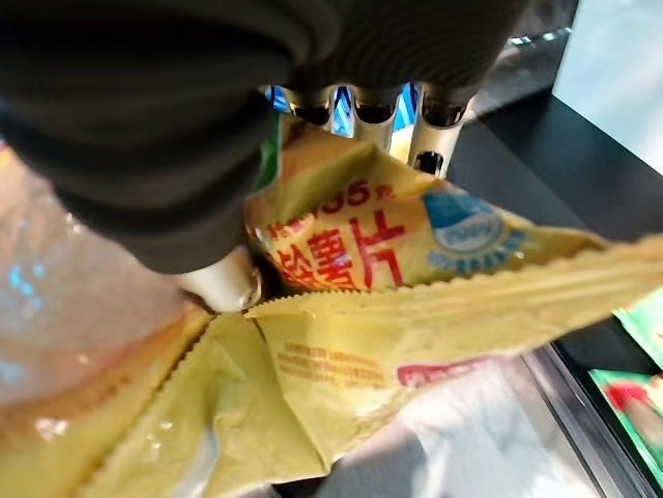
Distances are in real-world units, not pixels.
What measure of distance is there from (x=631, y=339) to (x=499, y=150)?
38.4 cm

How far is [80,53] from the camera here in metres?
0.084

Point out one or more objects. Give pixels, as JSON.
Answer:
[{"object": "yellow bag", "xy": [373, 333]}]

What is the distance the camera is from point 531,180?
56.2cm

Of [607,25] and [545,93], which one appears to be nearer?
[607,25]

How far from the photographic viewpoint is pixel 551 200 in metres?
0.529

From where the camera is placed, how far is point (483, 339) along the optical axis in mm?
101

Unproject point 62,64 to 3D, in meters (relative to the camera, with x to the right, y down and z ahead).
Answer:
(-0.065, -0.052, 0.084)

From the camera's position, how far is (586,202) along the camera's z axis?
0.510 metres

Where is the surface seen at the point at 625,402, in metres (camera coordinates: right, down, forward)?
(0.335, 0.148, 0.354)

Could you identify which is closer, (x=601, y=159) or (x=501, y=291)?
(x=501, y=291)

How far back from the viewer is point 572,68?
1.963ft

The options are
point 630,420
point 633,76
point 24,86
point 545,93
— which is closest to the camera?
point 24,86

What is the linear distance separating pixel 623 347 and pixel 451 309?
0.427 m

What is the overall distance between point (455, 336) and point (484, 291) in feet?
0.057

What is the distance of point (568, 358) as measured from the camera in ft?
1.310

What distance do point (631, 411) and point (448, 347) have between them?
15.76 inches

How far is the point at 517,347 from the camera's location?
3.89 inches
